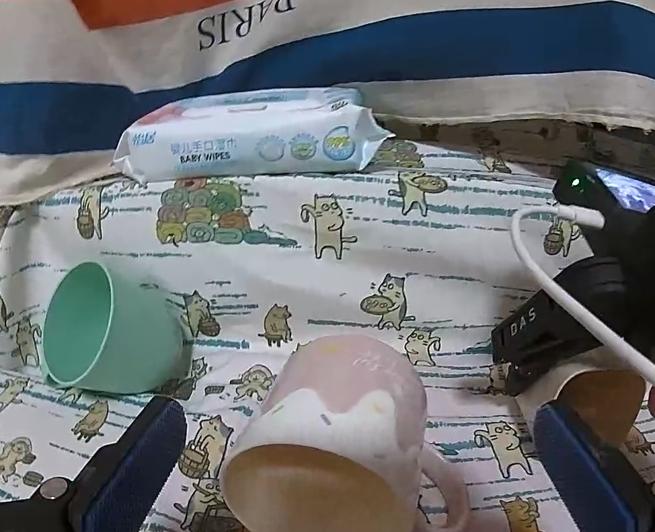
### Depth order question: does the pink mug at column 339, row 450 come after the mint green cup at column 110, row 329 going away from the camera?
no

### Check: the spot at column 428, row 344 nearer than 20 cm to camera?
no

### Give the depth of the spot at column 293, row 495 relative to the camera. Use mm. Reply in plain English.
The camera is separated from the spot at column 293, row 495 by 151 mm.

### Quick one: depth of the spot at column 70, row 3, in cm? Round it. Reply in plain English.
Measured from the camera, the spot at column 70, row 3 is 26 cm away.

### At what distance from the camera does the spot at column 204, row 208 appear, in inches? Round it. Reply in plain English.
The spot at column 204, row 208 appears at a camera distance of 12 in.

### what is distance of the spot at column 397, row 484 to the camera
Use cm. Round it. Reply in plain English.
The z-distance from the camera to the spot at column 397, row 484 is 14 cm.

